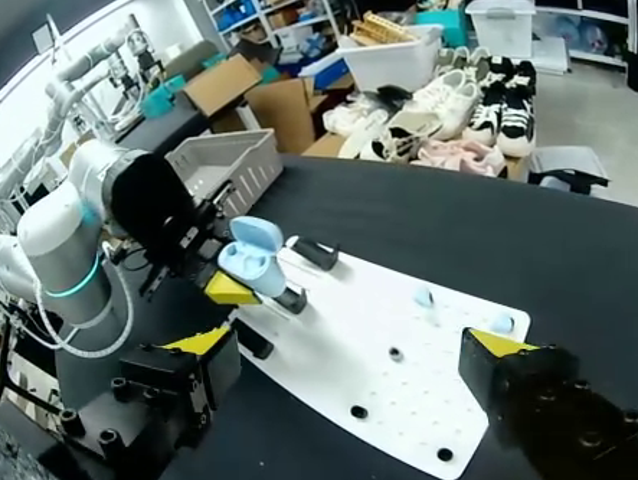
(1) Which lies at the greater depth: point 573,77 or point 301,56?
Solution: It would be point 301,56.
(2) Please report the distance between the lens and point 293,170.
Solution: Looks like 20.9 inches.
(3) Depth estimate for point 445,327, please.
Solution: Close to 9.6 inches.
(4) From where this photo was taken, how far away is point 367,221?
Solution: 14.9 inches, roughly.
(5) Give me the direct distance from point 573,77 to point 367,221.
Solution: 107.4 inches
